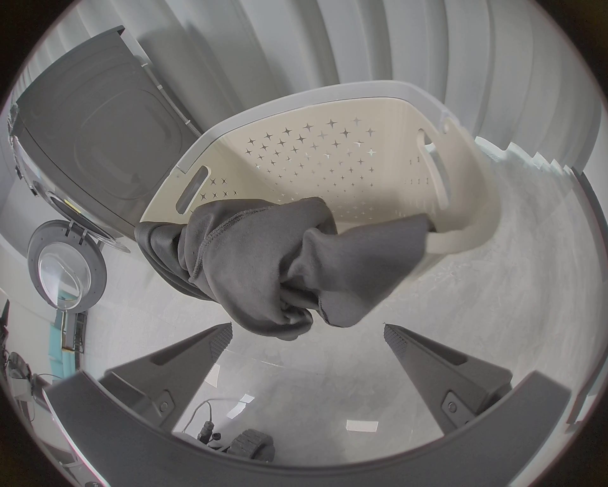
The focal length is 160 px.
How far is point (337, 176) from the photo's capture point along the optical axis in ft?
1.070

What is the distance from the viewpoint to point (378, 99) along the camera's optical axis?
173mm

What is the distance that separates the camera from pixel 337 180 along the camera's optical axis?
1.105ft

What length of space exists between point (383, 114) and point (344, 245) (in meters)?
0.241

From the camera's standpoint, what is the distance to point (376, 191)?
0.325 meters

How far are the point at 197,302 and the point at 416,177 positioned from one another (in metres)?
0.711

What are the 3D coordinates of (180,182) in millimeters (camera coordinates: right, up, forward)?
(-220, 107, 242)

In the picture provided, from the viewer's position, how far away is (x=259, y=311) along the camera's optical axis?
0.128 m

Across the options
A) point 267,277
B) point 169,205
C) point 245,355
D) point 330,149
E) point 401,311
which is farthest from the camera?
point 245,355

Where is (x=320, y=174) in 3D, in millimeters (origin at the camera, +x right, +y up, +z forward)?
(35, 146, 334)

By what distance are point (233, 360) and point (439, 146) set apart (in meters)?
0.609

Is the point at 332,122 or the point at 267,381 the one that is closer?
the point at 332,122

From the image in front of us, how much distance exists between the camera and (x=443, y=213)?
0.119 meters

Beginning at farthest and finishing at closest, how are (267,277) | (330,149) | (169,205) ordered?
(330,149)
(169,205)
(267,277)

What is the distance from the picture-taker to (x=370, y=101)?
18.1cm

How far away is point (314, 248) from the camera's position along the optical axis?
0.091 meters

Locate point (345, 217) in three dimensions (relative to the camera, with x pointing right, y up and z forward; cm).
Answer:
(11.3, 6.8, 43.9)

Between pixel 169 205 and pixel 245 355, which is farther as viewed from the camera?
pixel 245 355

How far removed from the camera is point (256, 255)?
0.104m

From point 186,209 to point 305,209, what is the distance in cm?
25.6

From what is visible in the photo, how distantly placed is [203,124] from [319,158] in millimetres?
527

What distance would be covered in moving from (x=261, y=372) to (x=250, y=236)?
43.2 centimetres

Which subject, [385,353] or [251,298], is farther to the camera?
[385,353]
